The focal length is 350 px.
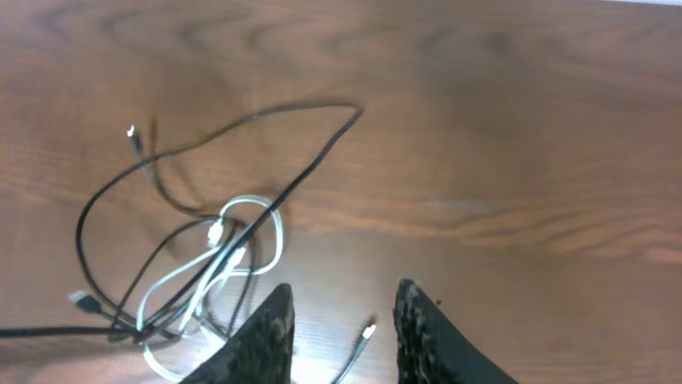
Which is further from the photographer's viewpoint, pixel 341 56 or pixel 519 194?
pixel 341 56

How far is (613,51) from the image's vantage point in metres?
0.457

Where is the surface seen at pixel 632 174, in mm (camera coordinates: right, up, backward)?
(374, 20, -435)

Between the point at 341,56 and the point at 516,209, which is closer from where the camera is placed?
the point at 516,209

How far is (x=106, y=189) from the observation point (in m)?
0.446

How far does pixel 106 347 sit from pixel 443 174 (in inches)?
18.52

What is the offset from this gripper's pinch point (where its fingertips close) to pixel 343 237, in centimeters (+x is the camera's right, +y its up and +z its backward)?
(0.7, -2.4, -33.7)

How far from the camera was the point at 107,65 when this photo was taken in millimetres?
469

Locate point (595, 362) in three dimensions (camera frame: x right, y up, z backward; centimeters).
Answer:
(30.5, -20.4, -40.6)

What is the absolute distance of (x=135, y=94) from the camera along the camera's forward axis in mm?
463

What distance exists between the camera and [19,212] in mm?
444

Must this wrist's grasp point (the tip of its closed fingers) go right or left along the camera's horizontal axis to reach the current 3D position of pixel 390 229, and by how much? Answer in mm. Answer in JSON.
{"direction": "right", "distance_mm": 66}

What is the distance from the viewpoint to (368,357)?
1.353ft

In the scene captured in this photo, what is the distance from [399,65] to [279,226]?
26.4cm

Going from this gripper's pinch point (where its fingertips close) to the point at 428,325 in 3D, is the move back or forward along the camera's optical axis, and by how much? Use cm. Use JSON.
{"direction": "back", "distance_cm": 2.3}

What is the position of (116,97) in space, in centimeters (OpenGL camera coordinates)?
(-29.9, 12.5, -46.3)

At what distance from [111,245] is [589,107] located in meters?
0.643

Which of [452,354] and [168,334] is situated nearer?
[452,354]

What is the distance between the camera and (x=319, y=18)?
47.2cm

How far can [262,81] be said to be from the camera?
0.462 metres

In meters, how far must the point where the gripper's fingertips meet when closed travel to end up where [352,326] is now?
0.348

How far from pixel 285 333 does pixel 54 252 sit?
0.492m

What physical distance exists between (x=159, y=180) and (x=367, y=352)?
0.339 meters

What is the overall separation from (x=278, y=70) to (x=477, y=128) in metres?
0.274

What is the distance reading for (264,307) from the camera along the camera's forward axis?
0.083 meters
